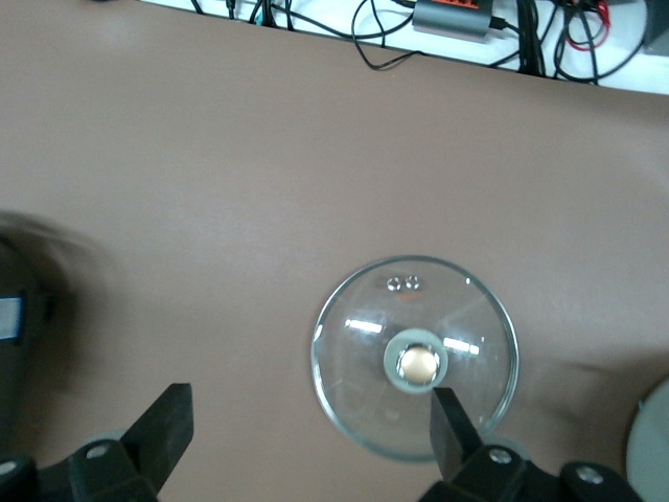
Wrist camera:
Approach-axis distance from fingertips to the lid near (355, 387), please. That'd be 308 millimetres.
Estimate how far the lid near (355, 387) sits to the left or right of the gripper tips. 31 millimetres to the right, roughly.
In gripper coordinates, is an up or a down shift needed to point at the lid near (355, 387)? Go down.
